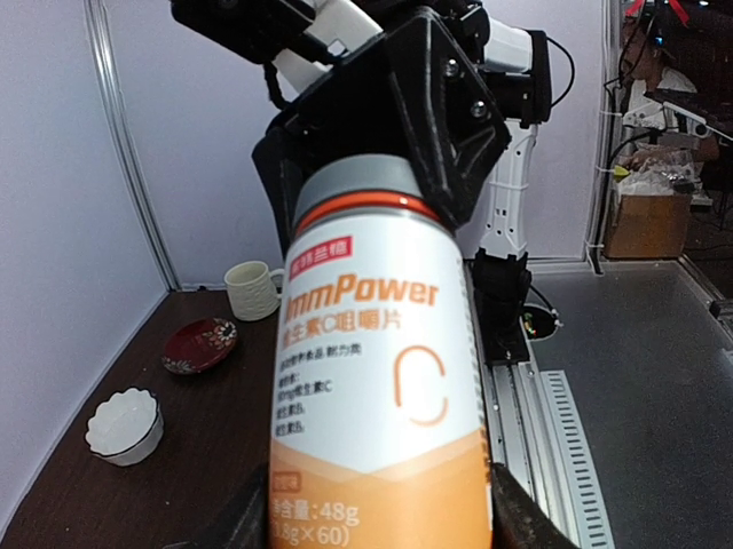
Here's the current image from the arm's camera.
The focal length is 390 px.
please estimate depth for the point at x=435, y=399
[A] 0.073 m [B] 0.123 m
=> [A]
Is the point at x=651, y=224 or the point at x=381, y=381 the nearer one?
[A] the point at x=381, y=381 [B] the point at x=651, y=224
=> [A]
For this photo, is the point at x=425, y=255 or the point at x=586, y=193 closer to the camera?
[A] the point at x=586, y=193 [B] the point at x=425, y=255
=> [B]
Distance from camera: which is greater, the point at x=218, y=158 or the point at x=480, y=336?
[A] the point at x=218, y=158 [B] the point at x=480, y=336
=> [A]
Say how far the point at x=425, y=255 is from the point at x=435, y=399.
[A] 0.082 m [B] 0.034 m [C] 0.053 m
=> [B]
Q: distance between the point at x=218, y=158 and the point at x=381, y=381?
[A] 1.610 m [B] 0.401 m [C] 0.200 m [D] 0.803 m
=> [D]
